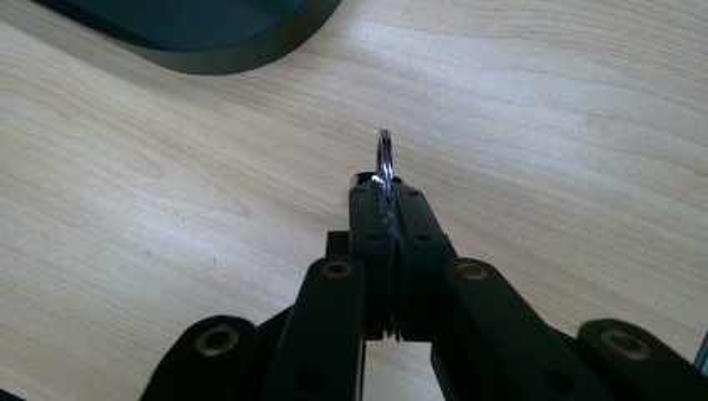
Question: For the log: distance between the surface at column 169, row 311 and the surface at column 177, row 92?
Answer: 4.4 inches

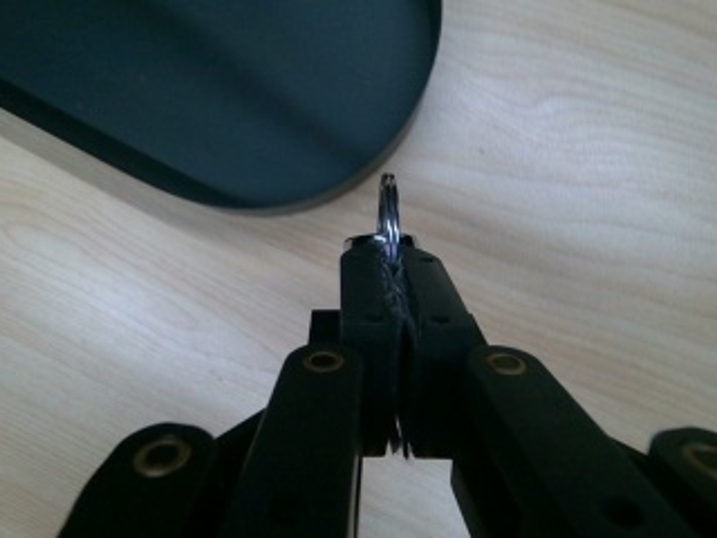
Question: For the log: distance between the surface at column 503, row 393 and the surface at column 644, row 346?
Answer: 7.0 inches

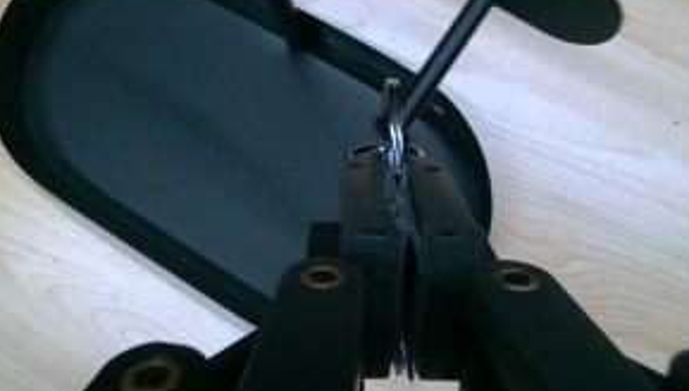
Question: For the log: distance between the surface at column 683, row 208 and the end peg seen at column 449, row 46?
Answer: 9.5 inches

